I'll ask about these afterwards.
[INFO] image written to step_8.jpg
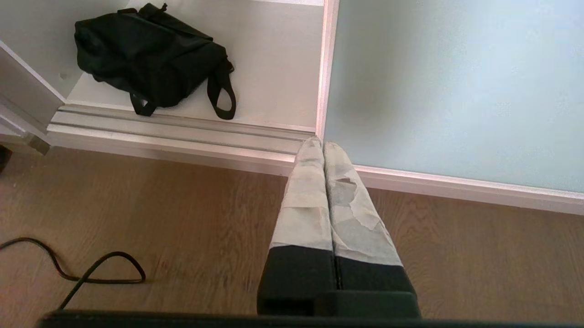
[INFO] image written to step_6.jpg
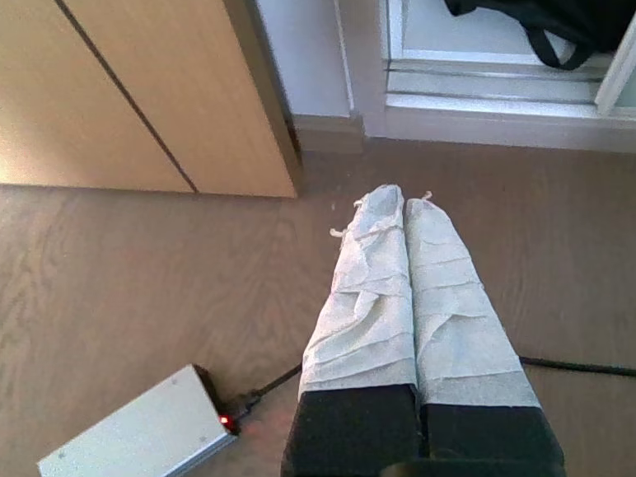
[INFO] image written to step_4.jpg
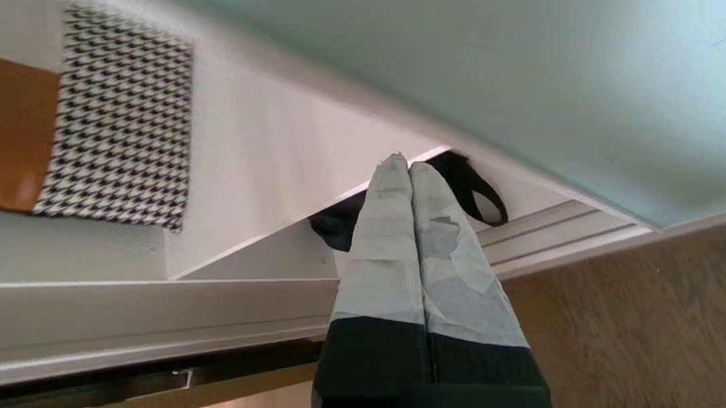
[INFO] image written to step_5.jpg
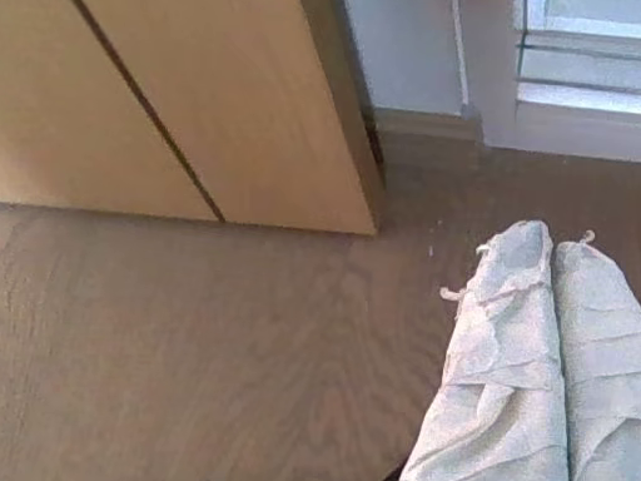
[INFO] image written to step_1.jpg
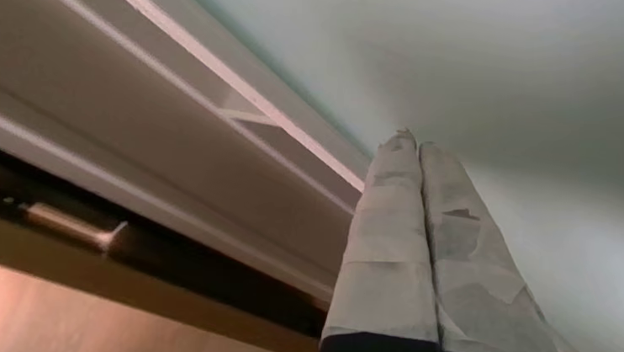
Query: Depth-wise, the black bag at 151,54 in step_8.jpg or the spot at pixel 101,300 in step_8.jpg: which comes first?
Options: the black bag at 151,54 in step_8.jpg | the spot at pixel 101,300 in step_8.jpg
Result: the spot at pixel 101,300 in step_8.jpg
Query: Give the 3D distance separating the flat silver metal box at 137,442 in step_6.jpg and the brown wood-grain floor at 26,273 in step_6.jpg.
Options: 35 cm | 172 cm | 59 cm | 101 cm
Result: 35 cm
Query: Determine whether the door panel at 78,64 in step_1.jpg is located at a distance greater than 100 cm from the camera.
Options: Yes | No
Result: No
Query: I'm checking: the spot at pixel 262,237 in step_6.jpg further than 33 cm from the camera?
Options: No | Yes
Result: Yes
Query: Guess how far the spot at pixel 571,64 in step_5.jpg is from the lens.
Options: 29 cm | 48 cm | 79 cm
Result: 79 cm
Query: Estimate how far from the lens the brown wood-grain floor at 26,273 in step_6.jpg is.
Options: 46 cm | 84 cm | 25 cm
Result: 84 cm
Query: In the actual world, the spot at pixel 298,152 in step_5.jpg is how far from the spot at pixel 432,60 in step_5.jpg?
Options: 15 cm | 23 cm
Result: 15 cm
